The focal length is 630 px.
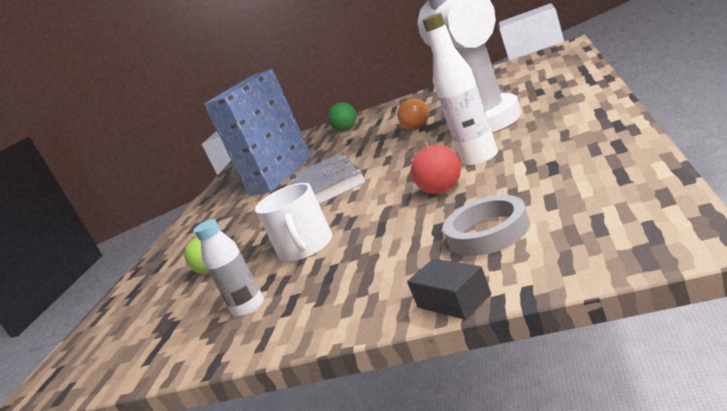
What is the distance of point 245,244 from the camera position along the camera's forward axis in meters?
1.046

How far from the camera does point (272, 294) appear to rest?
83.6cm

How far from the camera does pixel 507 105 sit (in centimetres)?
106.3

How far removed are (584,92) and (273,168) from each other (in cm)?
60.8

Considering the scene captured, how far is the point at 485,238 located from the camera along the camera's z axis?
2.326 feet

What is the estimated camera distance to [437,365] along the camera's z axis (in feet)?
5.668

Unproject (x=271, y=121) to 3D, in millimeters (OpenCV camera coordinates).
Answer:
(-189, -173, 1284)

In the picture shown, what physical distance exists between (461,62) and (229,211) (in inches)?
22.45

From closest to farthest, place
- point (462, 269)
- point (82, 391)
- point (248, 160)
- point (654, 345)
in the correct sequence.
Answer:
point (462, 269) → point (82, 391) → point (248, 160) → point (654, 345)

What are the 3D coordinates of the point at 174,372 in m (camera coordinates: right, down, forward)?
(-0.227, 0.200, 0.750)

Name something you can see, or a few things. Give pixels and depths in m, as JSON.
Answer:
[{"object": "book", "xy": [330, 177], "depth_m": 1.126}, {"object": "bottle", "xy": [459, 97], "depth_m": 0.934}, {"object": "mug", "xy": [294, 222], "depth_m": 0.885}]

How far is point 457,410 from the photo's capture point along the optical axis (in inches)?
60.74

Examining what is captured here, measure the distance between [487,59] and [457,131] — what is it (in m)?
0.177

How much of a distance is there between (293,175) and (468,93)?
428 millimetres

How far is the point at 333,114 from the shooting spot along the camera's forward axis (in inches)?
56.26

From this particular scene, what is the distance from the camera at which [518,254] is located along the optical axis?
691 millimetres

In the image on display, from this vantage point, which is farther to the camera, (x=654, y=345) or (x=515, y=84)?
(x=654, y=345)

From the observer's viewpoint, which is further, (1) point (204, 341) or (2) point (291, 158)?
(2) point (291, 158)
